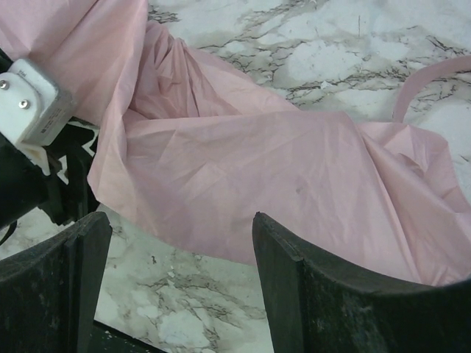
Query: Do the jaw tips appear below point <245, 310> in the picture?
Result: No.
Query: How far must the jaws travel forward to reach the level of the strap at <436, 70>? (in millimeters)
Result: Looks like 170 millimeters.
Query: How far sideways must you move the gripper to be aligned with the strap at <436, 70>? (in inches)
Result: Close to 8.7 inches right.
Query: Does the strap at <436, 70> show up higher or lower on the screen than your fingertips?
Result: In the picture, the strap at <436, 70> appears higher than the fingertips.
